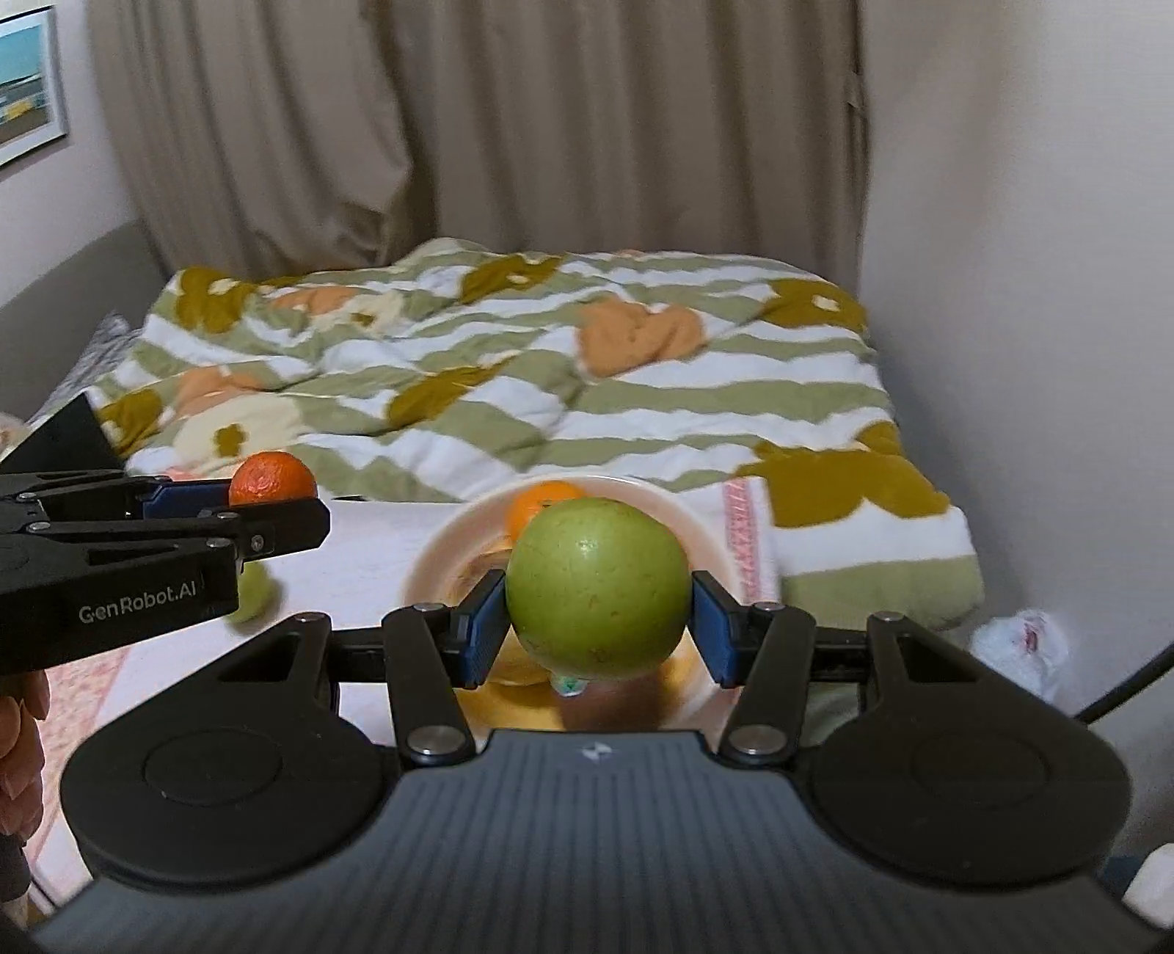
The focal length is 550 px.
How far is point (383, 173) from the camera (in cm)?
114.8
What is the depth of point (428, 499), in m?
0.659
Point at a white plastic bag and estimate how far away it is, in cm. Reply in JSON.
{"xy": [1025, 647], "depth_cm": 48.3}
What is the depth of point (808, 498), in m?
0.500
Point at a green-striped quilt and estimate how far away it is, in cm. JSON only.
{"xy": [434, 376], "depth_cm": 87.1}
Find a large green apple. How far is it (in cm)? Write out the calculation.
Pixel: (596, 577)
Edges: (505, 588), (690, 588)
Apparent size = 690 − 505 = 185 px
Real size ≈ 4.2 cm
Depth = focal length × real size / apparent size = 550 × 4.2 / 185 = 12.5 cm
